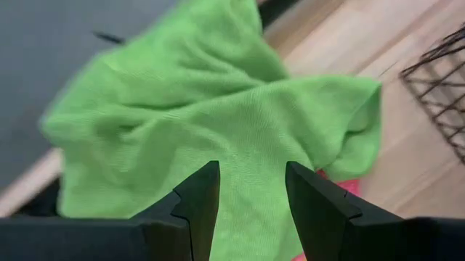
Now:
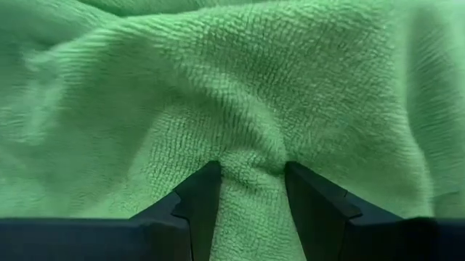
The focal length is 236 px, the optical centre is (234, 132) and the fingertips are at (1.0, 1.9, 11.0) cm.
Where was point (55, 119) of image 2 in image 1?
[135, 160]
